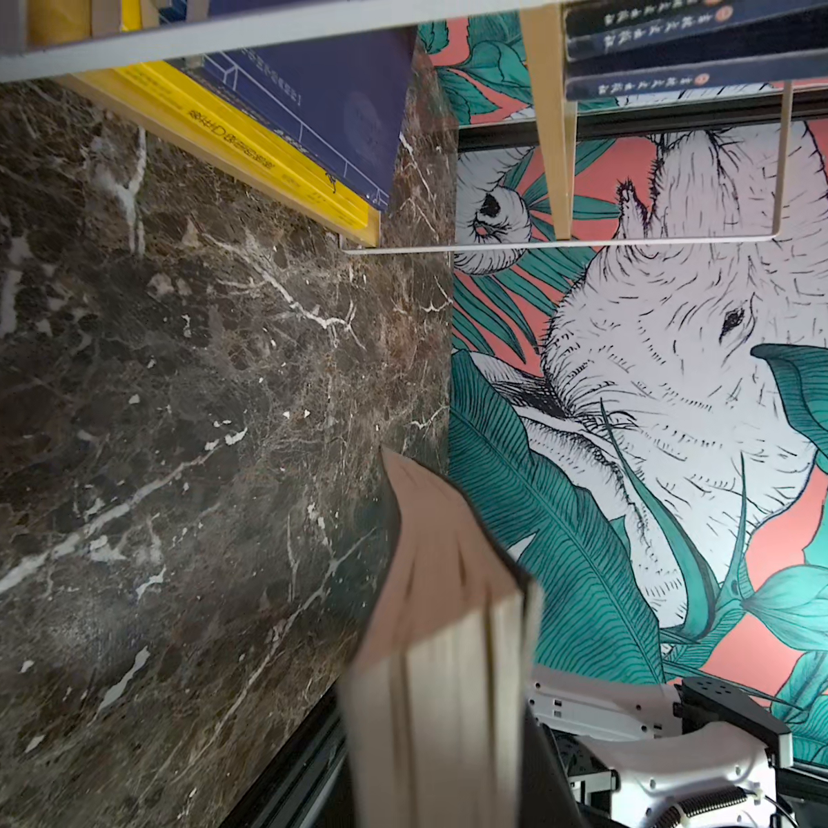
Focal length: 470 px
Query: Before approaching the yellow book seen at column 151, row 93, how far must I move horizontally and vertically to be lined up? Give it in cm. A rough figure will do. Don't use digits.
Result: Twelve centimetres left, eleven centimetres up
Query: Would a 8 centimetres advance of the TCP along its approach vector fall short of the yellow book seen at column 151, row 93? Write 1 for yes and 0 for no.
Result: 1
